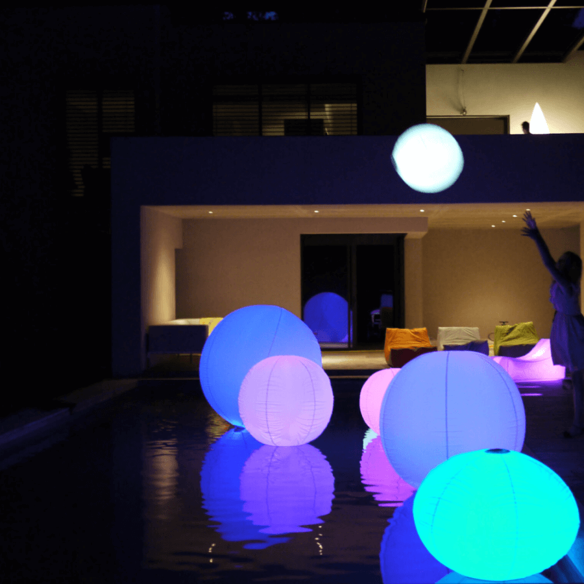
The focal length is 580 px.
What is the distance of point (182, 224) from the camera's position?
12430 mm

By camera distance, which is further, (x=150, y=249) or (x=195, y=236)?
(x=195, y=236)

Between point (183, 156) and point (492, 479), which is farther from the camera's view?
point (183, 156)

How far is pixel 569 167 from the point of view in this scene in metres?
9.20

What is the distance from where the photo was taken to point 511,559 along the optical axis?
235 cm

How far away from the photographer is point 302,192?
9406 millimetres

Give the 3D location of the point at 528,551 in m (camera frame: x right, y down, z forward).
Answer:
(0.95, 1.05, 2.34)

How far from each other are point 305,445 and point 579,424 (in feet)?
7.44

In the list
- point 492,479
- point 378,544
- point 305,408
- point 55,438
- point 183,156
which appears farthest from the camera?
point 183,156

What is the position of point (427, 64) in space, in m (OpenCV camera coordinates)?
(3.32, -5.59, 14.27)

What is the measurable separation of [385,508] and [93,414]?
4216 mm

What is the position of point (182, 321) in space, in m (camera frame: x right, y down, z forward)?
(-2.01, 0.54, 10.62)

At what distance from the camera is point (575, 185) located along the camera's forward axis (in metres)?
9.22

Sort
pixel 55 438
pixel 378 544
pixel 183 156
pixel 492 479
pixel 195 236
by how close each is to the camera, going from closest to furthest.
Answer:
1. pixel 492 479
2. pixel 378 544
3. pixel 55 438
4. pixel 183 156
5. pixel 195 236

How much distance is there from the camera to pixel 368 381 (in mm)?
5055

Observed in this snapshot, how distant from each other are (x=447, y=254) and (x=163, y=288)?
23.0ft

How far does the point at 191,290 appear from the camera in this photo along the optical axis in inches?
488

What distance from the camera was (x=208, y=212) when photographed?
10.6 metres

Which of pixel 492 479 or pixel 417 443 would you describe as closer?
pixel 492 479

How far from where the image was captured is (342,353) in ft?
39.8

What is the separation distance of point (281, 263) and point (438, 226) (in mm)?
3863

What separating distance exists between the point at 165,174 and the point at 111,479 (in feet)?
20.3

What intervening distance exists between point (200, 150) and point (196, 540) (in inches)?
290
